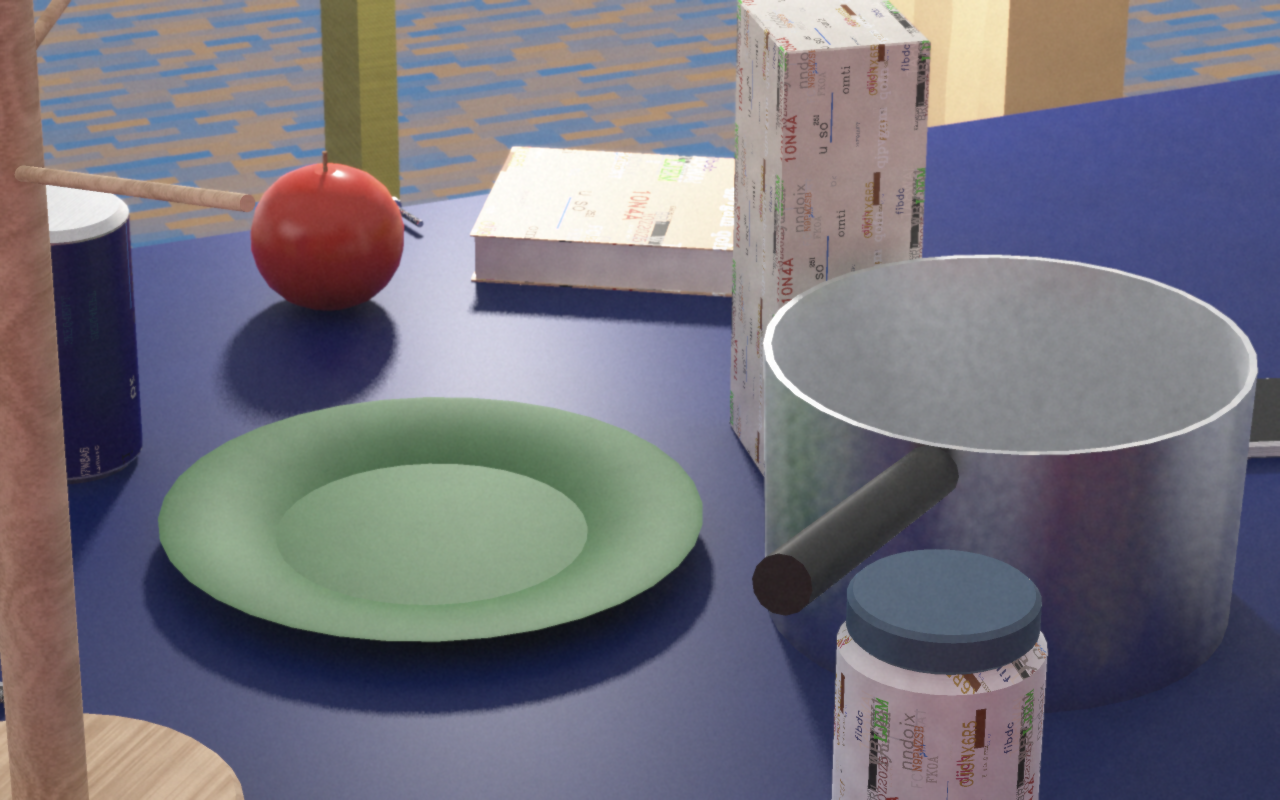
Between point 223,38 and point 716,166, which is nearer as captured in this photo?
point 716,166

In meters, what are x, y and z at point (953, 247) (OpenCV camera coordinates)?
(0.164, -0.080, 1.823)

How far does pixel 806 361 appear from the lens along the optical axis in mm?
1483

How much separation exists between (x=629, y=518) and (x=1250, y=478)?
28.7 cm

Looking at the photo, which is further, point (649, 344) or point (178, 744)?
point (649, 344)

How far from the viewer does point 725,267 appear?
69.19 inches

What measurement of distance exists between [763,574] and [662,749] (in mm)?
182

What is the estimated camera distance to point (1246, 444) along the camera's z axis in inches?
55.33

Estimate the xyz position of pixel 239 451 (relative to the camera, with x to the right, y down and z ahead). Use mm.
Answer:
(-179, 23, 1565)

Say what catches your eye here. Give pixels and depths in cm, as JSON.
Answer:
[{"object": "box", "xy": [819, 163], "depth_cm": 149.7}, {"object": "jar", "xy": [939, 681], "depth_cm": 115.5}]

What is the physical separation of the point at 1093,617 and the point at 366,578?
31.2cm

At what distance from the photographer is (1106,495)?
52.90 inches

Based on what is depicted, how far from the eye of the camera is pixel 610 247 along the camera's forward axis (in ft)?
5.779

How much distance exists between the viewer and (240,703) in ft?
4.547

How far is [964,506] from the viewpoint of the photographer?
134.5 cm

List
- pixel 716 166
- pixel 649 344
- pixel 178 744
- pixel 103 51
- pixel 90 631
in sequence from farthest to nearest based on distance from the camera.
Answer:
1. pixel 103 51
2. pixel 716 166
3. pixel 649 344
4. pixel 90 631
5. pixel 178 744

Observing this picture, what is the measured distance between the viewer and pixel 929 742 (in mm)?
1161
